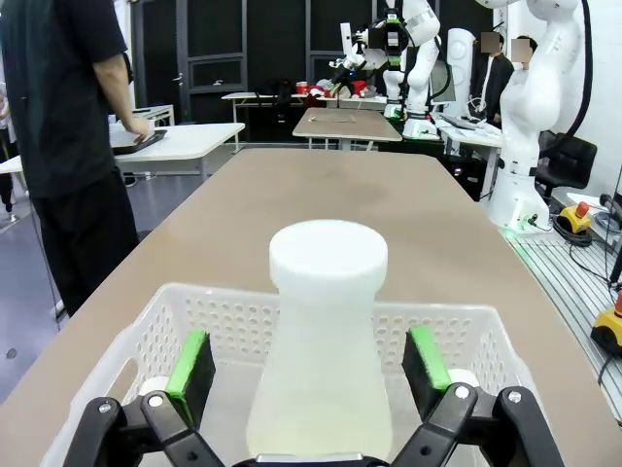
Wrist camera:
- How far off is the flask located at column 327, row 331 from whoever took this picture?
A: 14 cm
B: 9 cm
C: 4 cm
D: 6 cm
- A
- Estimate the distance from the camera to the spot at column 210, row 308.
A: 29 cm
B: 13 cm
- A
- How much distance separates the camera from the spot at column 144, row 13?
A: 398 cm
B: 832 cm
C: 575 cm
- A
- Report the depth value at the spot at column 283, row 59.
A: 1521 cm
B: 793 cm
C: 414 cm
- C
- What distance separates the spot at column 321, row 327 from the camera?
A: 7 cm
B: 30 cm
C: 3 cm
D: 14 cm
- D
- So how far away from us is the spot at column 569, row 449 in this picture?
A: 13 cm
B: 20 cm
C: 31 cm
- B
